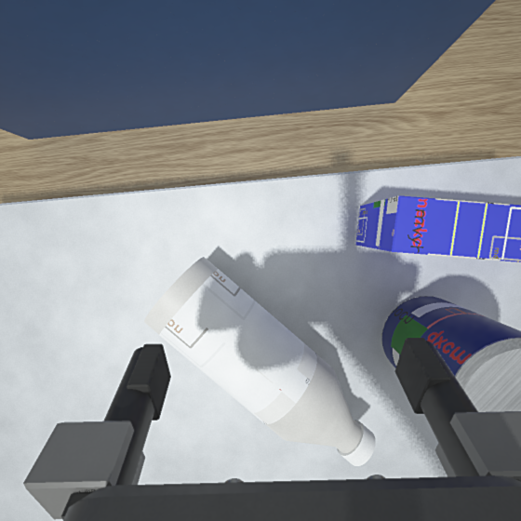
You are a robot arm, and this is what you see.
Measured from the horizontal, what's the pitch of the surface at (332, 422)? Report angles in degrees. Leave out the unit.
34
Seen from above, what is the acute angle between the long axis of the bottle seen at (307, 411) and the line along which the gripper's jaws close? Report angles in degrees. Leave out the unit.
42
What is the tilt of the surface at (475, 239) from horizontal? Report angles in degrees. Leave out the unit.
0
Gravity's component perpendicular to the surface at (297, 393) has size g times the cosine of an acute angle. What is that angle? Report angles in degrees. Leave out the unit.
20
